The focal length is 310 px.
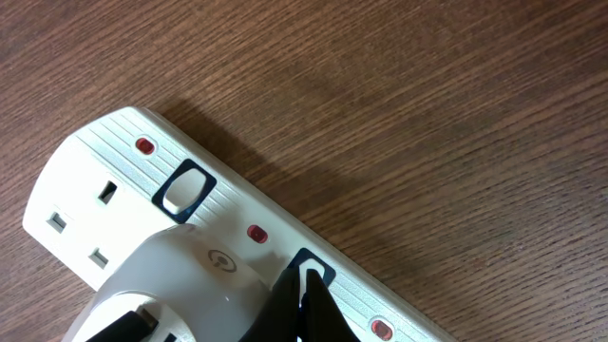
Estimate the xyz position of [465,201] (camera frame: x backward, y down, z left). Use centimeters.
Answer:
(-12.2, 1.3, -6.5)

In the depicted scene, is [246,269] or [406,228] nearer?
[246,269]

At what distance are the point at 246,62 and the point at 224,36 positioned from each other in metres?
0.015

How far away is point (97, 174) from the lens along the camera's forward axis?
4.56 inches

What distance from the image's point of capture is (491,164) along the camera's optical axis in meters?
0.121

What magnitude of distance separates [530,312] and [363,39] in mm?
127

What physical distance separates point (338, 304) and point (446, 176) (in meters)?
0.065

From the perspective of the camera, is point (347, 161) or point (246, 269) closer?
point (246, 269)

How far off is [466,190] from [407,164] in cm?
2.5

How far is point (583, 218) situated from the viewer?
116mm

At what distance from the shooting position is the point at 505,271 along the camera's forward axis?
12.1cm

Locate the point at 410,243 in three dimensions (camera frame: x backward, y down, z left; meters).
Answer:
(-0.126, 0.030, -0.045)

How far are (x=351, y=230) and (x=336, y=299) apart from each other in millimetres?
30

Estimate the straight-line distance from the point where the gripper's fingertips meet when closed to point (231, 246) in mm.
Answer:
31

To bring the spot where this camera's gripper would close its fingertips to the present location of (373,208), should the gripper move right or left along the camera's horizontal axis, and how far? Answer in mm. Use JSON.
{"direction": "right", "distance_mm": 30}

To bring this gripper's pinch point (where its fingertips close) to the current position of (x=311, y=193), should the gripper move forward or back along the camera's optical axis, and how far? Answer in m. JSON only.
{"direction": "forward", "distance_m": 0.037}

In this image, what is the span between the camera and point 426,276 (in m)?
0.125

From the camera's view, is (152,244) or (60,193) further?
(60,193)

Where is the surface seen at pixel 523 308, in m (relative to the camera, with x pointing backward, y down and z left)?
(-0.120, 0.054, -0.088)

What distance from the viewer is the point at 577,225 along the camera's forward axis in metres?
0.117

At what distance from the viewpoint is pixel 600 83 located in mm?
114

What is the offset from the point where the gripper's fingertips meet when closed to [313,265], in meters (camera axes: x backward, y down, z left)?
(-0.017, 0.000, -0.005)

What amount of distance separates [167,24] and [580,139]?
0.177 meters

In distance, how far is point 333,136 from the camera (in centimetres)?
13.0

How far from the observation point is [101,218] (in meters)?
0.116

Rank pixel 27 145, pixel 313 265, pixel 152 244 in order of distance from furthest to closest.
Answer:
pixel 27 145, pixel 313 265, pixel 152 244

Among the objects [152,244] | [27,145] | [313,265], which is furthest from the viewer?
[27,145]
